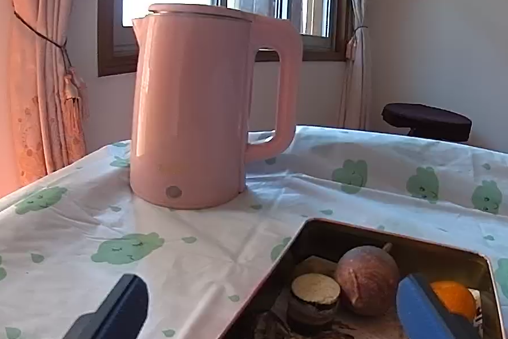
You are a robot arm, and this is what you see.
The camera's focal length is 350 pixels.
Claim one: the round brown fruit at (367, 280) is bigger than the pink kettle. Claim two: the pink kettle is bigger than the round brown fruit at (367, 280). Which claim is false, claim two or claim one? claim one
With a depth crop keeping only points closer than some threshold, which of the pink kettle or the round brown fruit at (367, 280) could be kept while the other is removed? the round brown fruit
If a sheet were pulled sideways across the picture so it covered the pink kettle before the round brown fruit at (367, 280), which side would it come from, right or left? left
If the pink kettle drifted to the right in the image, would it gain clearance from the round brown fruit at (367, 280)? no
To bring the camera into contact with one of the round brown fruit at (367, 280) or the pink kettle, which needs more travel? the pink kettle
